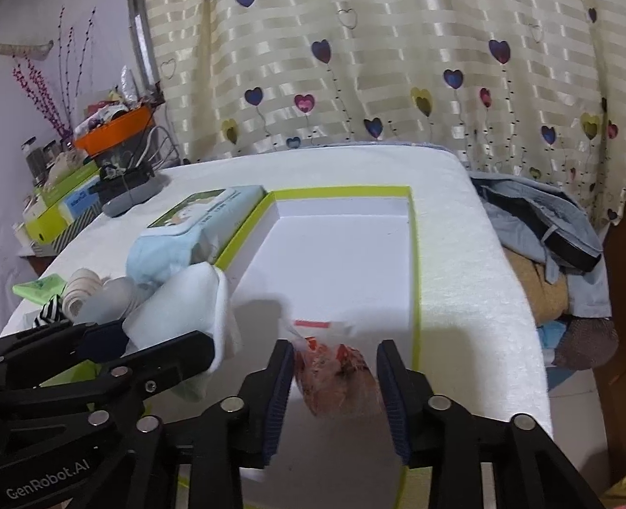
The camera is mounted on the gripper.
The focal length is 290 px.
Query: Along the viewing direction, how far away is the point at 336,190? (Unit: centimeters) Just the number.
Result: 29.9
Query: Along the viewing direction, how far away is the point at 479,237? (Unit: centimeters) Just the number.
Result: 24.6
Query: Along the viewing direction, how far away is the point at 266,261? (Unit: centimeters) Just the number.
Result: 27.0
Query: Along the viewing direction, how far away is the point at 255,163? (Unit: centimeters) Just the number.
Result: 51.2
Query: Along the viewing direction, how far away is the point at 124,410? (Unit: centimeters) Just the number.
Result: 6.9
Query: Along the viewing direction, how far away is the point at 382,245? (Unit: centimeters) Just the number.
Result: 25.9
